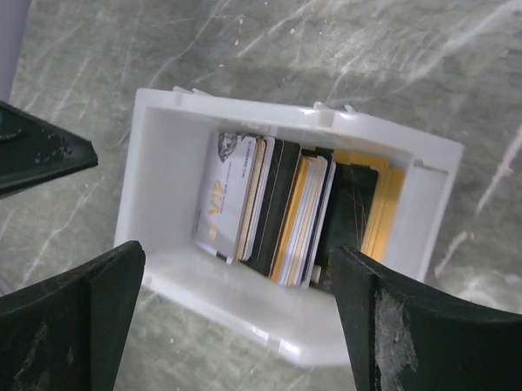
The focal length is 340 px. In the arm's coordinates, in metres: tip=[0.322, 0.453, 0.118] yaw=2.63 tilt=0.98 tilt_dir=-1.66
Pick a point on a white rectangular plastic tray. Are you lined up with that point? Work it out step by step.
White rectangular plastic tray: pixel (296, 322)
Spot straight below the gripper: (312, 231)
Gap right in the image ≈ 0.006 m, after correcting for the viewing angle (in raw pixels, the point is left of the landing spot)
Gap up in the image ≈ -0.046 m
Image right, in the arm's axes = (cos(yaw), sin(yaw)) = (cos(2.63), sin(2.63)) = (-0.872, 0.490)
Image up, in the arm's axes = (-sin(yaw), cos(yaw)) = (-0.490, -0.872)
Move = gap right × image right + gap up × image up = 0.006 × (-0.872, 0.490) + (-0.046) × (-0.490, -0.872) = (0.017, 0.043) m
New position = tip + move = (0.322, 0.453) + (0.017, 0.043) = (0.339, 0.496) m
Distance to move = √(0.017² + 0.043²) = 0.046 m
Lined up (within 0.02 m)? 0.046 ≥ 0.02, so no
